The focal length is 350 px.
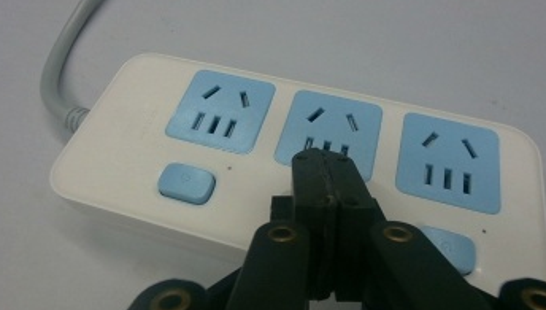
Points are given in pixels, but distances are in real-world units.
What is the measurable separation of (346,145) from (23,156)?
0.479ft

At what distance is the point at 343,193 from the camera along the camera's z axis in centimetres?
7.9

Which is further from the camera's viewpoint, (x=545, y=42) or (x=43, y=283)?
(x=545, y=42)

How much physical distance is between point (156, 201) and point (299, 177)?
0.054 meters

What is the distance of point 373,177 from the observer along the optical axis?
115 mm

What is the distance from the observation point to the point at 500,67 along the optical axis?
6.94 inches

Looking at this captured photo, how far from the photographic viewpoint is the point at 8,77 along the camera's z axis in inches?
7.45

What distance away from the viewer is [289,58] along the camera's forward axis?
0.187 meters

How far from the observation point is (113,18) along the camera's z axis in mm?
210

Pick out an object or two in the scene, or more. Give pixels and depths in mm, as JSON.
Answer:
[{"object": "power strip", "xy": [134, 129], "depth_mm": 130}]

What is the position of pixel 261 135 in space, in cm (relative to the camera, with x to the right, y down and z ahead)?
(-0.4, -0.7, 12.6)

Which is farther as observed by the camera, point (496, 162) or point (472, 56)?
point (472, 56)

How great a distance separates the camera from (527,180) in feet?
0.365

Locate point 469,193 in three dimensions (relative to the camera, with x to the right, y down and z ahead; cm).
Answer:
(6.4, 1.3, 11.0)

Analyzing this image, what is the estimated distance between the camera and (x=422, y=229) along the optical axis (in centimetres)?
10.4

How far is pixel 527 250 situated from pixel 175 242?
115mm

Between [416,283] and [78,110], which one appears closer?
[416,283]

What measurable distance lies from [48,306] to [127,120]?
0.240 ft
